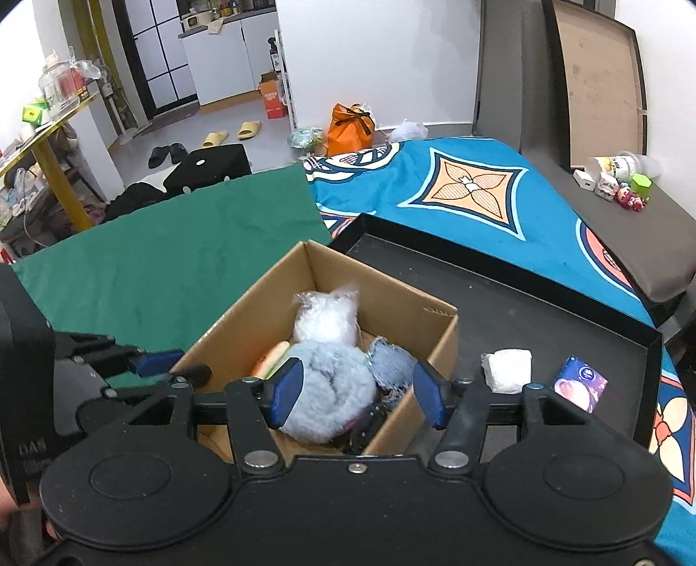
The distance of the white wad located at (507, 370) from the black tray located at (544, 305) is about 11.7 cm.
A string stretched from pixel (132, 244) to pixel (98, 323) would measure 17.0 cm.
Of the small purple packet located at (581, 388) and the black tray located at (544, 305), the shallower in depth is the small purple packet.
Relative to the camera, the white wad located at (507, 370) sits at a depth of 26.2 cm.
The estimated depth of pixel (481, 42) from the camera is 114.3 cm.
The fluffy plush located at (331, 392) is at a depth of 22.9 cm.
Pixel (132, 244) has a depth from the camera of 48.7 cm.
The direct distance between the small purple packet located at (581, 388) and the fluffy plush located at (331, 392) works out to 23.1 cm.
